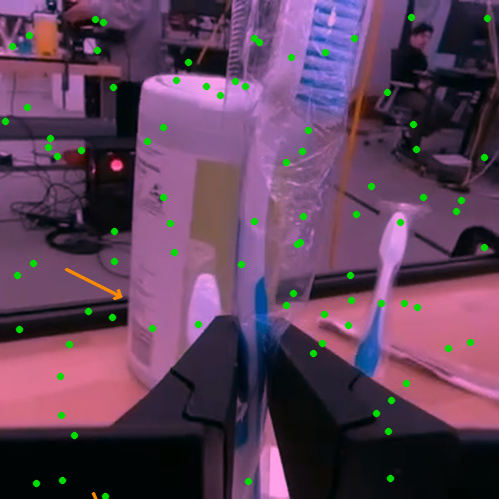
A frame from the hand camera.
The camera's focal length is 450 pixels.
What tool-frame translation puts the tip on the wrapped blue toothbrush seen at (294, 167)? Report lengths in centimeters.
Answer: right: 0.9; up: 4.0; forward: 0.1
